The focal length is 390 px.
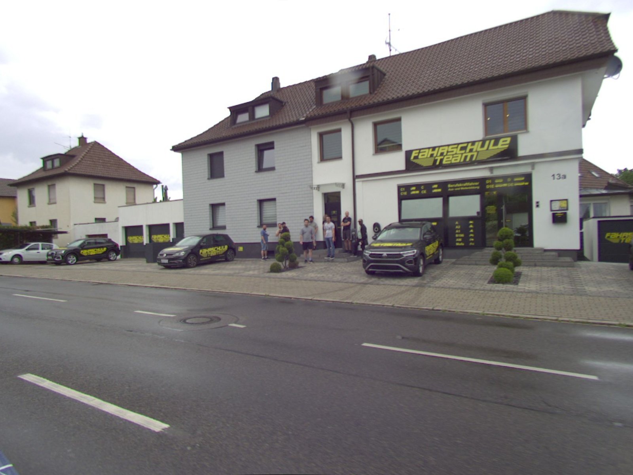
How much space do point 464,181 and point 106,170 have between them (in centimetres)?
2994

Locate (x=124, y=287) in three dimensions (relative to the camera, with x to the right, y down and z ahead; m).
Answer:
(-6.76, 1.69, 13.38)

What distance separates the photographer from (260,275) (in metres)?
13.9

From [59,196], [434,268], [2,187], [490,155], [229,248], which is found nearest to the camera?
[434,268]

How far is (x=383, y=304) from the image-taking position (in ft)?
29.2

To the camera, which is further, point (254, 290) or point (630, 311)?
point (254, 290)

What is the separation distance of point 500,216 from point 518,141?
2.66 m

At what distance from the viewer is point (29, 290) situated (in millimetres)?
12552

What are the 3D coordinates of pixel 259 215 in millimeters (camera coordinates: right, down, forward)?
(-3066, -1123, 20818)

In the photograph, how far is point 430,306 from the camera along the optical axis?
8.60 m

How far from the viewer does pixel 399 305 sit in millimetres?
8873

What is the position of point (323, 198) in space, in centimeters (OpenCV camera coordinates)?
(28, -177, 1886)

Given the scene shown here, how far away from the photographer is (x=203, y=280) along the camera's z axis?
13.4m

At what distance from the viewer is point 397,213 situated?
16989mm

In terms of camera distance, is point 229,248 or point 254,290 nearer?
point 254,290

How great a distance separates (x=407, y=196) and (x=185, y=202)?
13330 mm

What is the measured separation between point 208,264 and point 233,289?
8.13 meters

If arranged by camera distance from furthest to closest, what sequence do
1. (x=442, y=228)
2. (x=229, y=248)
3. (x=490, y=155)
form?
(x=229, y=248), (x=442, y=228), (x=490, y=155)

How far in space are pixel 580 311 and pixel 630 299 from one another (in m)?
1.58

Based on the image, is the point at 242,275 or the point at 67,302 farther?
the point at 242,275

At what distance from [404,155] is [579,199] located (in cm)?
623

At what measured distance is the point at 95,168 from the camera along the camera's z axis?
32325 millimetres

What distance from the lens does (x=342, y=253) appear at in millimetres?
17550
